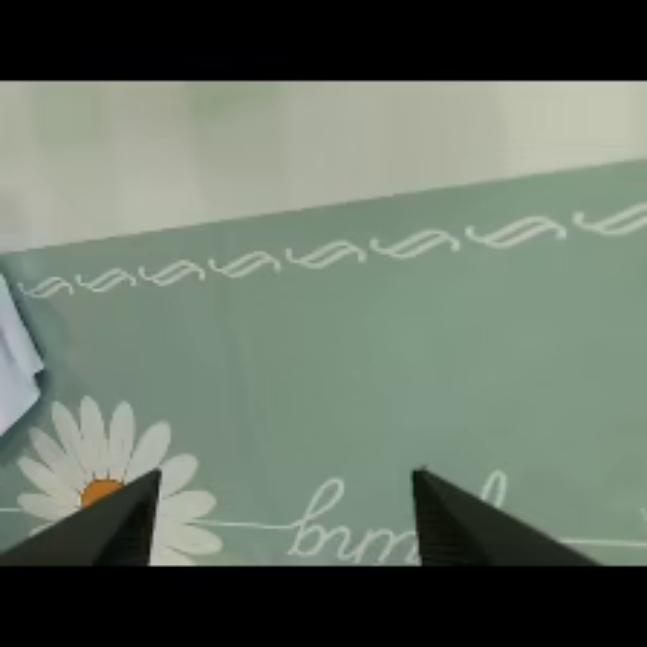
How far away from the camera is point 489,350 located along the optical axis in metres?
0.250

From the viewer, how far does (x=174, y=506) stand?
32.3 cm

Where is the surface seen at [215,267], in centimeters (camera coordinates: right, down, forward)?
(-2.9, -4.0, 28.9)

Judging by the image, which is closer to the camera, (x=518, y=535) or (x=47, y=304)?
(x=518, y=535)

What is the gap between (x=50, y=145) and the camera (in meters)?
0.308

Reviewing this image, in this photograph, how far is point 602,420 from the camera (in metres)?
0.239

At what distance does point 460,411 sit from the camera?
0.851 ft

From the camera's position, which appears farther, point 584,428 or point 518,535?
point 584,428

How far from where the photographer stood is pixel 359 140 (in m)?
0.255

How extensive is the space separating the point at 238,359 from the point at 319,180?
85 millimetres

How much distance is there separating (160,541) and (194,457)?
2.07 inches

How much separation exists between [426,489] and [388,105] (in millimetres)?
147

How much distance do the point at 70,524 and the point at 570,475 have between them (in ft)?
0.601

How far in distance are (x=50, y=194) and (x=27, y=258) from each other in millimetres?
35

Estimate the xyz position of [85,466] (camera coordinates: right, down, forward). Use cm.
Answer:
(-10.1, 5.5, 34.2)

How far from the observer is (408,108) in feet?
0.808

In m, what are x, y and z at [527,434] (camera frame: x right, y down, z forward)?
(0.093, 0.029, 0.251)

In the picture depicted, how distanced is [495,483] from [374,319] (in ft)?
0.263

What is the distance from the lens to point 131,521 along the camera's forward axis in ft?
0.544

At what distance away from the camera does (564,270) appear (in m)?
0.235

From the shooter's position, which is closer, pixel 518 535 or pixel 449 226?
pixel 518 535
